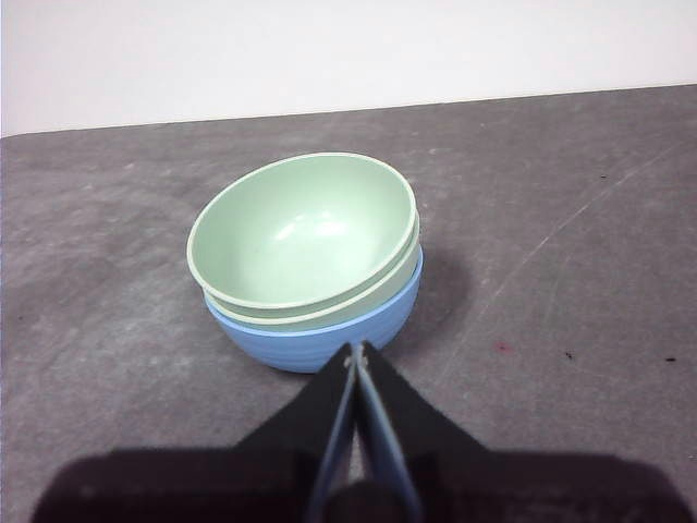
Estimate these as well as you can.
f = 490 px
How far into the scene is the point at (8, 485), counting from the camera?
~0.263 metres
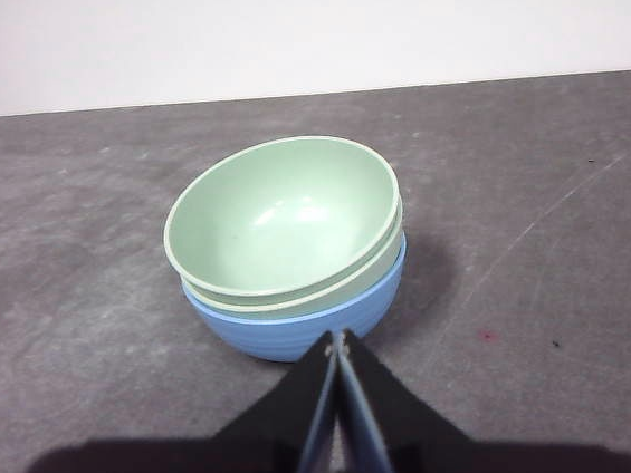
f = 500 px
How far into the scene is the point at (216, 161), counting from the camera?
~0.601 metres
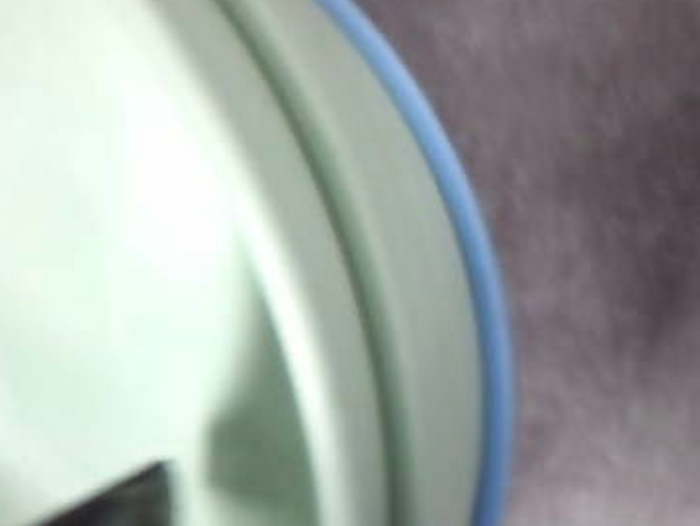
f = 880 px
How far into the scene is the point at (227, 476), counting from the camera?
~0.138 metres
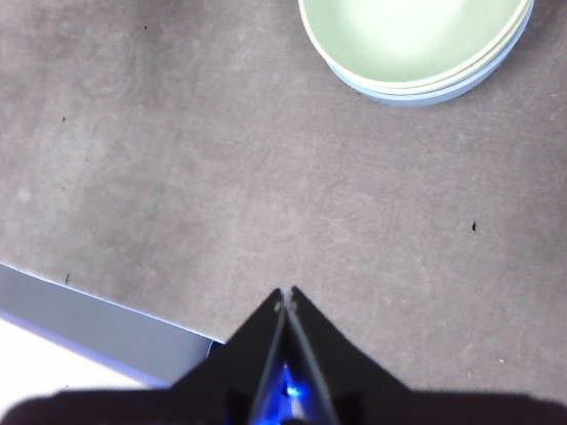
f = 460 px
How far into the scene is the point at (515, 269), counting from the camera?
~0.297 metres
